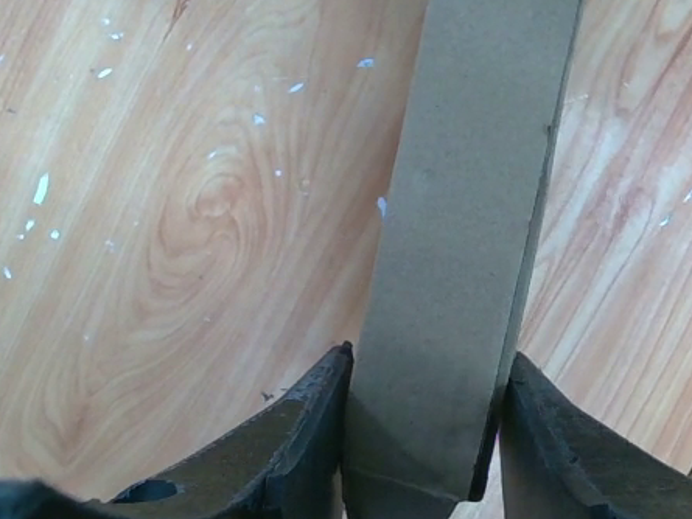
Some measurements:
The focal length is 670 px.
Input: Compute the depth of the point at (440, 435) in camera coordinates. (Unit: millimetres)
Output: ~113 millimetres
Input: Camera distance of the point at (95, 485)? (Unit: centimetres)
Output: ~21 centimetres
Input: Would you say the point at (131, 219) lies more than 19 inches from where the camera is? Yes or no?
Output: no
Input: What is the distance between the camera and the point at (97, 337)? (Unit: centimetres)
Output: ~21 centimetres
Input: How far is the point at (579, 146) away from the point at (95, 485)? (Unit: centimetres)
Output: ~18 centimetres
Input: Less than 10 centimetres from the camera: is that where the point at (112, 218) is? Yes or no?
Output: no
